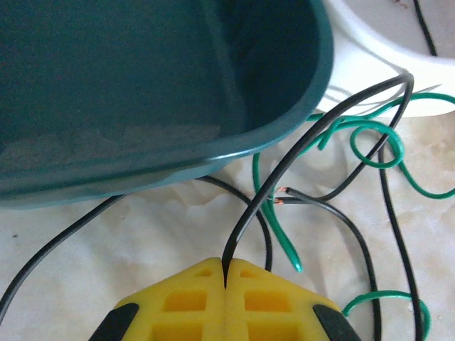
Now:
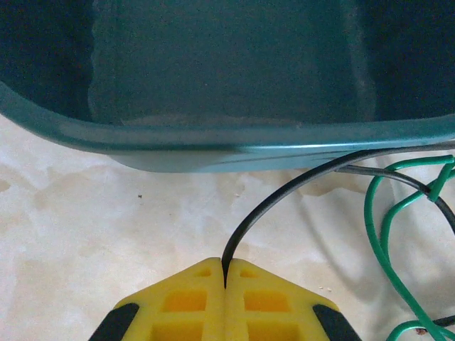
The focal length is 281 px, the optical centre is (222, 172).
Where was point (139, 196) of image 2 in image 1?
[14, 236]
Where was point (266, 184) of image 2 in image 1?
[151, 201]
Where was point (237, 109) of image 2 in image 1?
[113, 131]
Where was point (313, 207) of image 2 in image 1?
[199, 216]
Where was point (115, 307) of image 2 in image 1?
on the gripper
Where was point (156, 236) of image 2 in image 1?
[37, 275]
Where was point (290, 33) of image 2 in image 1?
[160, 51]
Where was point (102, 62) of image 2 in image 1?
out of view
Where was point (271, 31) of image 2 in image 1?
[142, 50]
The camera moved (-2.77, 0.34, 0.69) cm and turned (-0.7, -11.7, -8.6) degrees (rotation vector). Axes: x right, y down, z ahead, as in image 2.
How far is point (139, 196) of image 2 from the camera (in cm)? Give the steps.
Same point in image 1: (14, 236)
Lens distortion: small
Without the rotation = (14, 236) rotated by (0.7, 11.7, 8.6) degrees = (86, 201)
Disparity in x = 86 - 139 = -53 px
Pixels from centre = 86 - 222 = -136 px
Depth = (focal length * move right - pixels from centre * move ahead) / disparity = (281 * (-2.77) - (-136) * 0.69) / (-53) = (-778.37 - (-93.84)) / (-53) = -684.53 / (-53) = 12.9 cm
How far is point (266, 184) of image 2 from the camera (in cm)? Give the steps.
Same point in image 1: (151, 201)
Lens distortion: small
Without the rotation = (151, 201) rotated by (0.7, 11.7, 8.6) degrees = (207, 190)
Disparity in x = 207 - 266 = -59 px
Pixels from centre = 207 - 222 = -15 px
Depth = (focal length * move right - pixels from centre * move ahead) / disparity = (281 * (-2.77) - (-15) * 0.69) / (-59) = (-778.37 - (-10.35)) / (-59) = -768.02 / (-59) = 13.0 cm
